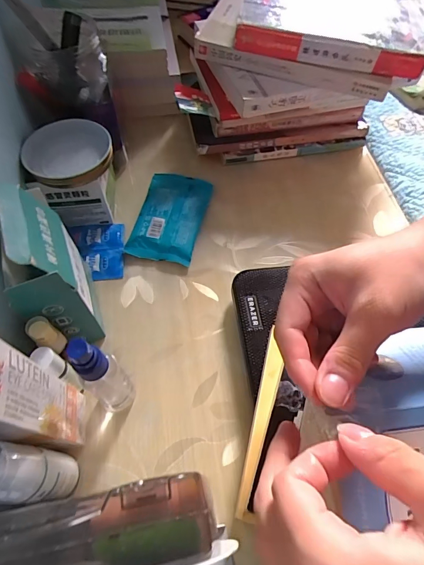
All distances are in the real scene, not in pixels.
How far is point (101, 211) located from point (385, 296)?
13.19 inches

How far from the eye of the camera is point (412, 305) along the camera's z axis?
194mm

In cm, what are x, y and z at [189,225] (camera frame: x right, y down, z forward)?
(-2.6, -6.8, 43.0)

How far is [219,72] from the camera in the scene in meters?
0.439

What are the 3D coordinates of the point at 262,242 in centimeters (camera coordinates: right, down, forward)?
(6.2, -4.9, 43.4)

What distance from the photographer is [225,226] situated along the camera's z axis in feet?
1.457

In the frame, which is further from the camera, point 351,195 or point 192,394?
point 351,195

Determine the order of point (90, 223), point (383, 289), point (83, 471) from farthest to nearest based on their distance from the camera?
point (90, 223) > point (83, 471) > point (383, 289)

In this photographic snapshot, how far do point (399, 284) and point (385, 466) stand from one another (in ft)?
0.302

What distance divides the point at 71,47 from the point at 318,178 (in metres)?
0.337

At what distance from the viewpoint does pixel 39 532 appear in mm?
130

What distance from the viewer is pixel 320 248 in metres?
0.430

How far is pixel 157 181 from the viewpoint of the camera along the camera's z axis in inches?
18.57

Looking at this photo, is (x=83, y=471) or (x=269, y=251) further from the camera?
(x=269, y=251)

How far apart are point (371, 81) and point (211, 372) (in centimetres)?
36.4

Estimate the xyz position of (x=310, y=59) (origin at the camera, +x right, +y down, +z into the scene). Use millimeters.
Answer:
(111, -250, 401)

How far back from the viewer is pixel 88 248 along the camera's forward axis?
42.4 cm

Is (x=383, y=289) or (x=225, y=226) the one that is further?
(x=225, y=226)

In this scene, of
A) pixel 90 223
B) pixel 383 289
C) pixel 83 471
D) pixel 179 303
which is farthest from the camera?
pixel 90 223

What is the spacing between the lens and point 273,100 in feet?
1.351

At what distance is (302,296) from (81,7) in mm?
580

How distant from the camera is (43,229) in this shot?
28.2cm

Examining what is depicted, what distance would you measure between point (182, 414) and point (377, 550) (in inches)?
9.13
